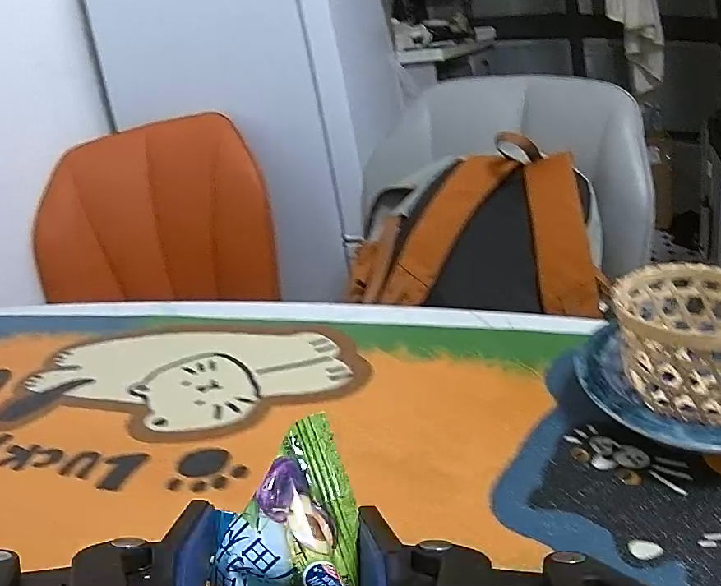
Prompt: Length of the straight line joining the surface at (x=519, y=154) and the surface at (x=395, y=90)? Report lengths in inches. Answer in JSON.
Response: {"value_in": 28.5}

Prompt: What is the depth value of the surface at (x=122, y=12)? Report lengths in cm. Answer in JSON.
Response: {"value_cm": 111.2}

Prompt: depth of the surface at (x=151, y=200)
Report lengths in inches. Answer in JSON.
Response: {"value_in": 44.9}

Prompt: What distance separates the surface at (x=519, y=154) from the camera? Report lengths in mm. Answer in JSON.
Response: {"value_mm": 806}

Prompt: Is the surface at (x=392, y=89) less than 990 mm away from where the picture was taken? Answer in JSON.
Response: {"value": false}

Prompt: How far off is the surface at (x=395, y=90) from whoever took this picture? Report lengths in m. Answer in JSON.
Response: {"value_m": 1.451}

